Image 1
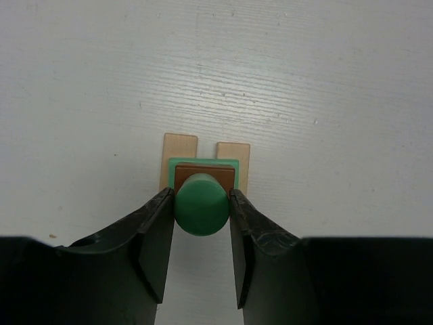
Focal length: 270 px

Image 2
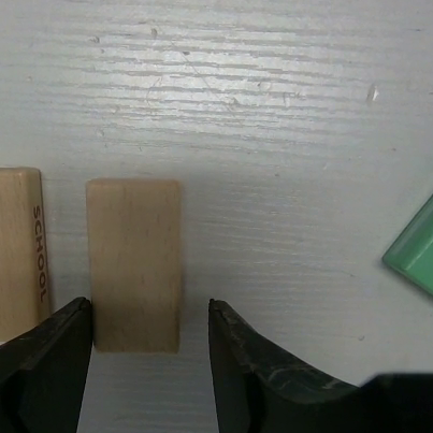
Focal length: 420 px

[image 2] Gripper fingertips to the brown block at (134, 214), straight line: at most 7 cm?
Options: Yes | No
Yes
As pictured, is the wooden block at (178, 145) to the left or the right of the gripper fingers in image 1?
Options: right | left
left
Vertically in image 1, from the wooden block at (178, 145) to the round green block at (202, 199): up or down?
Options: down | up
down
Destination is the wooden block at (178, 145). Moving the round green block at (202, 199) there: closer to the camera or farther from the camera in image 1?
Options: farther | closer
farther
